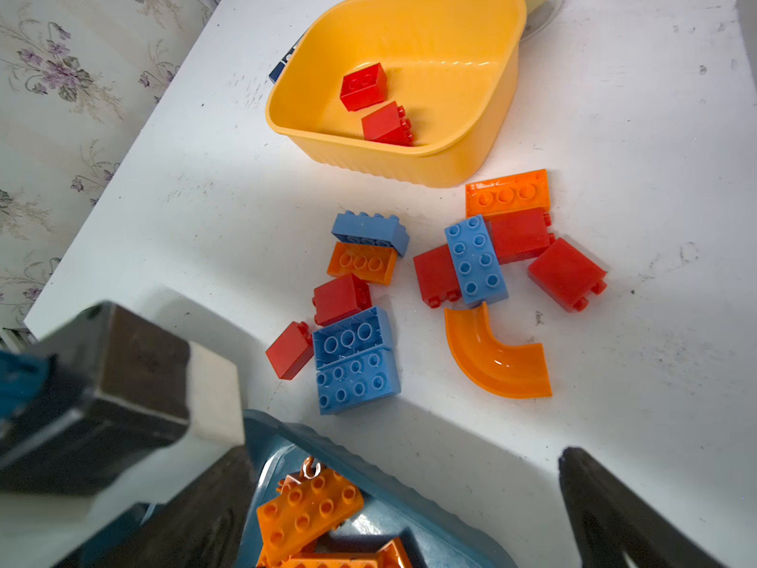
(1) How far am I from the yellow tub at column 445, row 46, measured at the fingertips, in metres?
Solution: 0.361
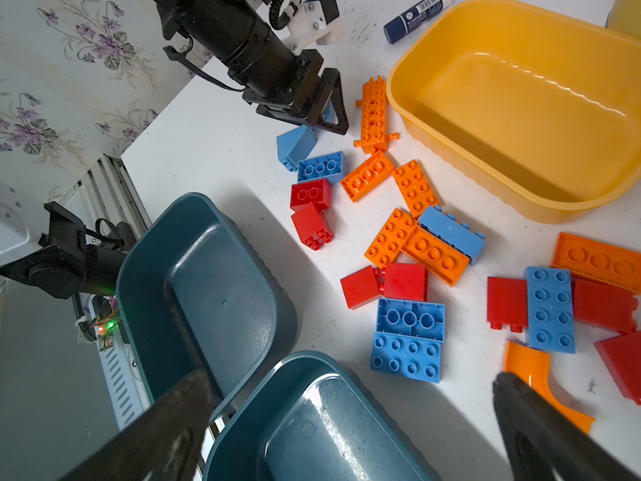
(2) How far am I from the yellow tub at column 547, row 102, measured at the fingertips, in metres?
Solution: 0.358
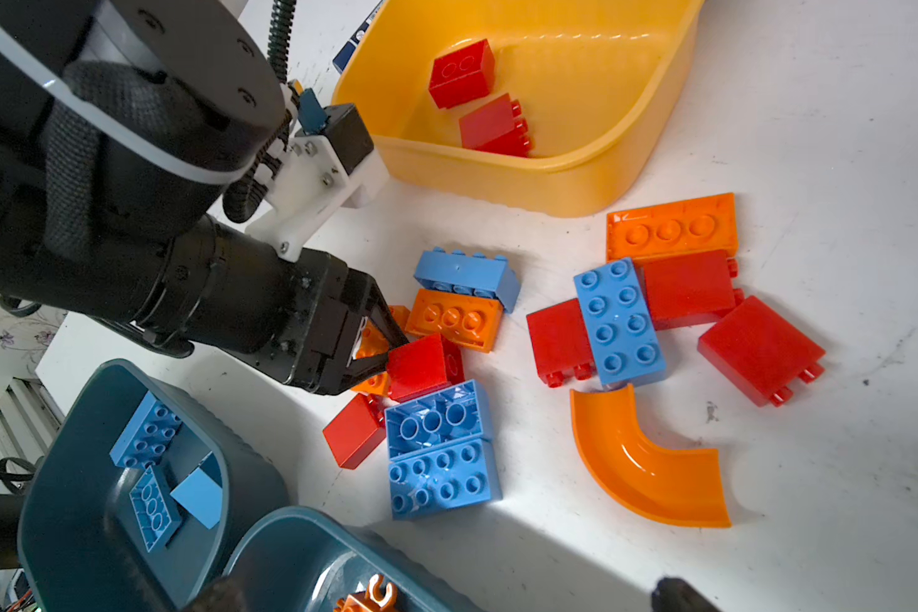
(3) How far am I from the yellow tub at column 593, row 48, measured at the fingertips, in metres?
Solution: 0.355
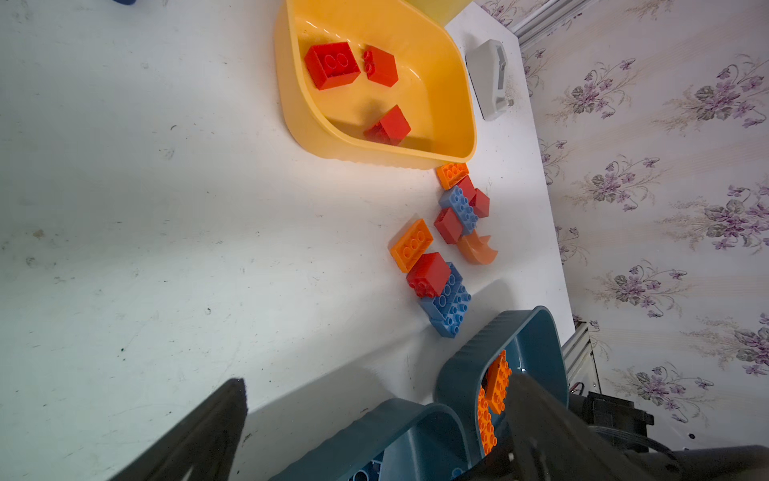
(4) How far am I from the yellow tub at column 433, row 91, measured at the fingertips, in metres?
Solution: 0.390
